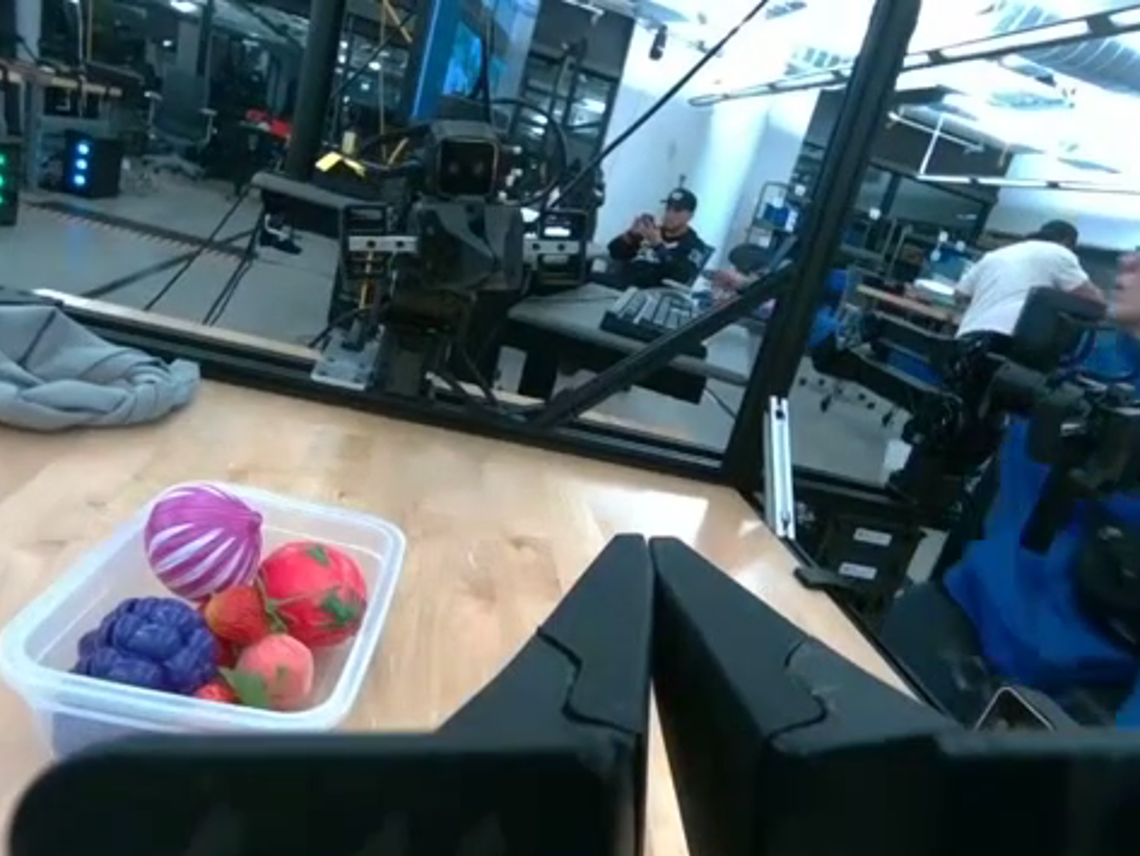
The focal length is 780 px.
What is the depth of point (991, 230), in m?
4.11
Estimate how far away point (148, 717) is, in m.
0.26
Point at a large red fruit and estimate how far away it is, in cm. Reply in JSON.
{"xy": [312, 577], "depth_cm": 36.3}
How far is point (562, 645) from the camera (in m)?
0.07
